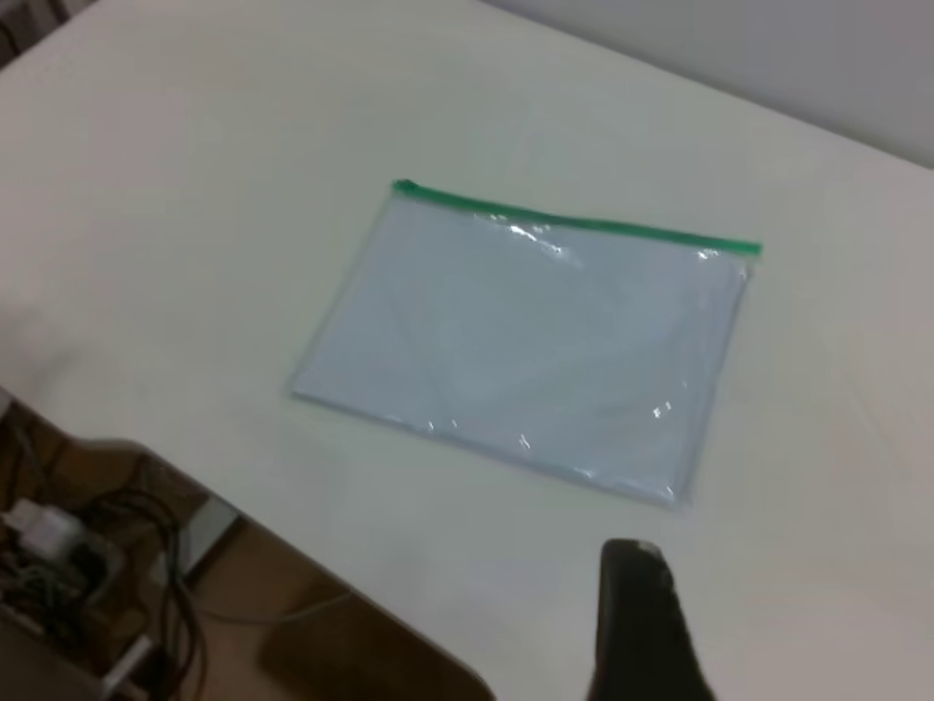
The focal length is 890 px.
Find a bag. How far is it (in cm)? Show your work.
Location: (527, 342)
Edge pixels: (352, 269), (717, 377)
Apparent span = sqrt((717 - 352)^2 + (377 - 269)^2) = 381 px
Actual span: about 30.6 cm
Distance = focal length * actual span / apparent span = 890 * 30.6 / 381 = 71.5 cm
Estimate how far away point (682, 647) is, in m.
0.098
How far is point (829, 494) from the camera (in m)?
0.607
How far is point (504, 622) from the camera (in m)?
0.580
